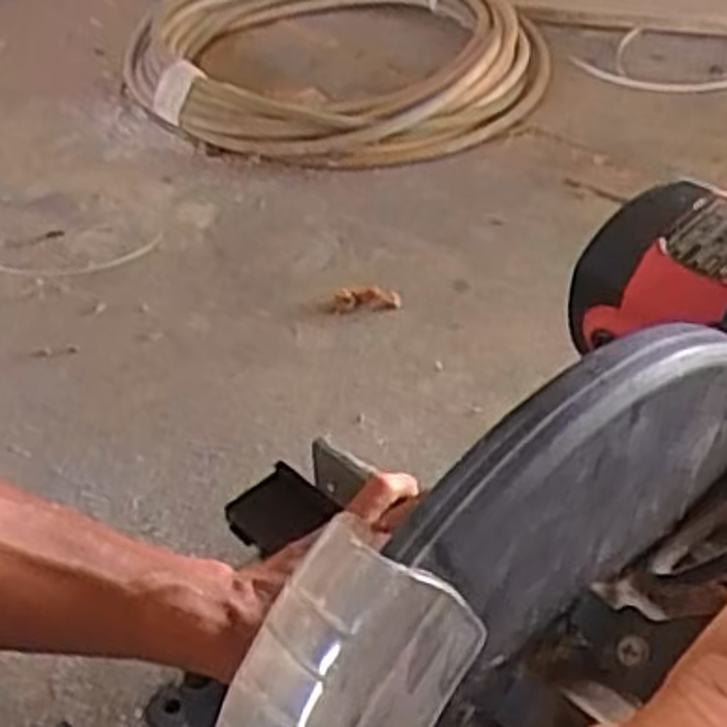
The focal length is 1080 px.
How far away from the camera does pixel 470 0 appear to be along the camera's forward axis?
1267 mm

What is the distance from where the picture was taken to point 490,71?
110.5cm

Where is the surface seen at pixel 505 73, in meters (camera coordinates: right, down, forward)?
(0.147, -0.298, 1.124)

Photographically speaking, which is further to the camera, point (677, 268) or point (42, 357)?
point (42, 357)

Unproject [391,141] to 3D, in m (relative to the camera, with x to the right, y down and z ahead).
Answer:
(0.028, -0.219, 1.076)

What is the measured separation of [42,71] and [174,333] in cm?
53.2

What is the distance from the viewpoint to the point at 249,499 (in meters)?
0.632

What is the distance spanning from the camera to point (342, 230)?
995mm

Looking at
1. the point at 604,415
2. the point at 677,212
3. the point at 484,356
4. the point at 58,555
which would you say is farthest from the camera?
the point at 484,356

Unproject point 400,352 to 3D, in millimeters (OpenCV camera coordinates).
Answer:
(30, -9, 866)

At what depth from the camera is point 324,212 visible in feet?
3.352

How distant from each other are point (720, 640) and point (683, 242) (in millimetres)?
295

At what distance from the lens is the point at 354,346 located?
88.1 cm

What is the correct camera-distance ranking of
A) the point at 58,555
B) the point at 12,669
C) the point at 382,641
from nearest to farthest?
the point at 382,641, the point at 58,555, the point at 12,669

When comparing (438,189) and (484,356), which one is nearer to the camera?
(484,356)

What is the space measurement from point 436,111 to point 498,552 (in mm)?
853

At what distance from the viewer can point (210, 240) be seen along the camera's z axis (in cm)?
100.3

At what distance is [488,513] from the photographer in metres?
0.298

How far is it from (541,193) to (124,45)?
0.556 meters

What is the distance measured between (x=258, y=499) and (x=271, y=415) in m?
0.191

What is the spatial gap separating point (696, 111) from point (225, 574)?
80.2cm

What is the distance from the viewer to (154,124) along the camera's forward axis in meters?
1.158
